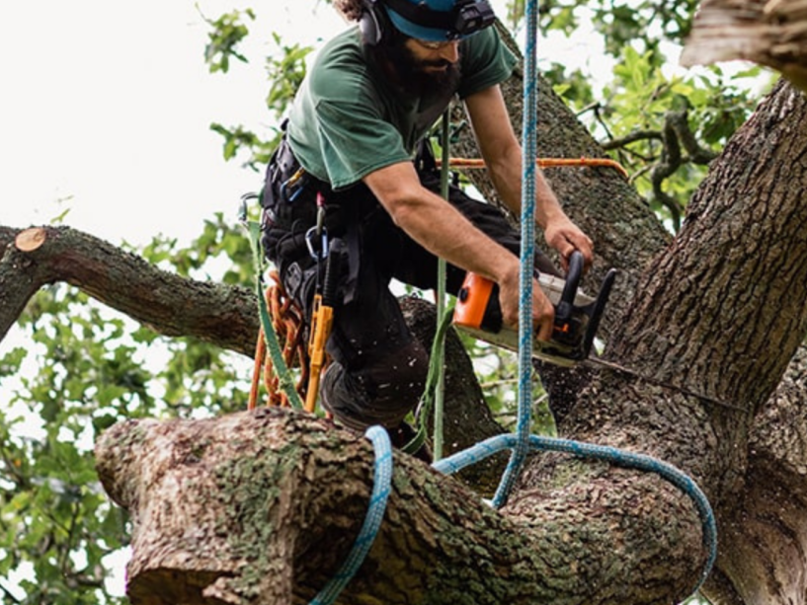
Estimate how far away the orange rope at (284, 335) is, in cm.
844.1
